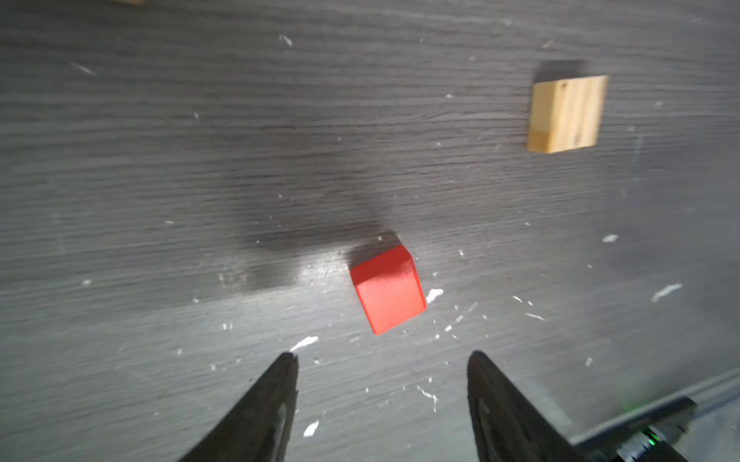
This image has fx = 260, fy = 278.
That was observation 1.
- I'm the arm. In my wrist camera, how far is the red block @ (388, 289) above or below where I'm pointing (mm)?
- Up by 8 millimeters.
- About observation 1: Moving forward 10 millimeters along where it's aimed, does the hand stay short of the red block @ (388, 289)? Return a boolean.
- True
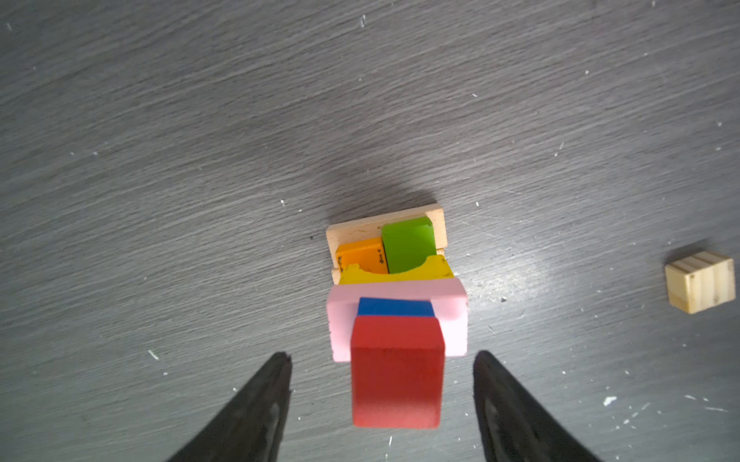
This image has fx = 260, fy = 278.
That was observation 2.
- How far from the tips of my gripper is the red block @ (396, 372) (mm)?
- Approx. 15 millimeters.
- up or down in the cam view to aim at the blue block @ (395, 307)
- Up.
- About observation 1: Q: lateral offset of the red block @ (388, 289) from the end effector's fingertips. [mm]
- Right by 6 millimeters.
